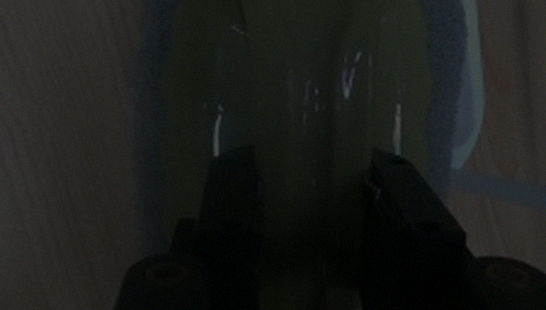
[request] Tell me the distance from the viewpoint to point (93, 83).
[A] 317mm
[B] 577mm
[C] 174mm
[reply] [C] 174mm
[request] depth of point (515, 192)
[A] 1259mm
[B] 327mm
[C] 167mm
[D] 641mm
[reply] [C] 167mm
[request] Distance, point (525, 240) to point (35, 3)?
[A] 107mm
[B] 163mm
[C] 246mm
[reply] [C] 246mm
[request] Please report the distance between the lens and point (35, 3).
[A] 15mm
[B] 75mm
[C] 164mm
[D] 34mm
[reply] [C] 164mm
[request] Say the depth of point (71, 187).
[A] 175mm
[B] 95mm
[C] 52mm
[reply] [A] 175mm
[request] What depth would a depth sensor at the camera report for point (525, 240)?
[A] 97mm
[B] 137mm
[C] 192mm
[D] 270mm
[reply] [D] 270mm
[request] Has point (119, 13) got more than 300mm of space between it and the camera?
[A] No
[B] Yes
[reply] [A] No
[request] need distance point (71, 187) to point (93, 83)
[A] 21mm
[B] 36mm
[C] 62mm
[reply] [B] 36mm
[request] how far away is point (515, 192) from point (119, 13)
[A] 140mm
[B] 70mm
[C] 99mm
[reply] [A] 140mm
